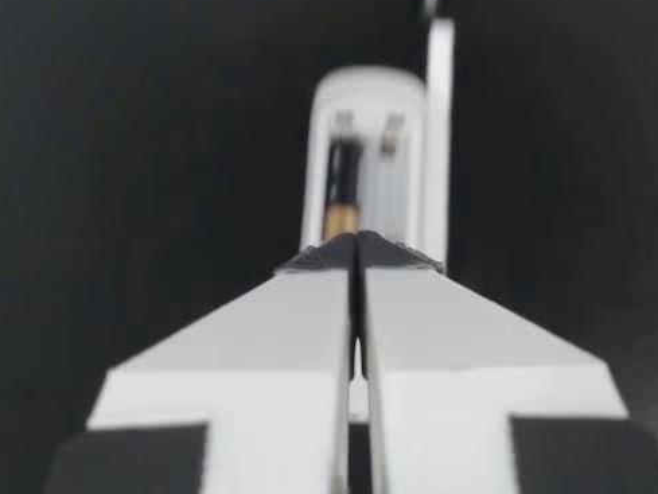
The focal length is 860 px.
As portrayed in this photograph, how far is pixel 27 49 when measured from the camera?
15.09 inches

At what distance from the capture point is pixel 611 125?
357mm

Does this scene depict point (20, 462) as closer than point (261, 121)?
Yes

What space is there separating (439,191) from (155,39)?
14.8 cm

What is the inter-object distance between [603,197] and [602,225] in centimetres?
1.3

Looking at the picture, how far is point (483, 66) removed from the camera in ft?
1.220

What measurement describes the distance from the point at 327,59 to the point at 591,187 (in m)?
0.126

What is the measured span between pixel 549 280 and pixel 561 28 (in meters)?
0.123

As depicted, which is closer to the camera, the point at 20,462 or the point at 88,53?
the point at 20,462

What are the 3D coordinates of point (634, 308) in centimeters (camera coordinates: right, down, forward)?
(11.6, 2.4, 32.4)

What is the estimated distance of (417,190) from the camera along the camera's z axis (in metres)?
0.318

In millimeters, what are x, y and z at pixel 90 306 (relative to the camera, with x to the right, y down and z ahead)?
(-91, 23, 334)

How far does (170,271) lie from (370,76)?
0.111 metres

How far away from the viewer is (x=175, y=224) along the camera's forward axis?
13.64 inches

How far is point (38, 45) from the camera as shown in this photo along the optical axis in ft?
1.259

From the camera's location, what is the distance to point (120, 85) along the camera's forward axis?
0.374 m

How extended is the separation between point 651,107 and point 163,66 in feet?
0.696

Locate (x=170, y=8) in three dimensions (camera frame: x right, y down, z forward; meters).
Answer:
(-0.072, -0.108, 0.389)

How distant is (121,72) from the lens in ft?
1.236

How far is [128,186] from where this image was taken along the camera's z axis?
1.164 feet

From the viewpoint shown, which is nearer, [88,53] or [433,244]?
[433,244]
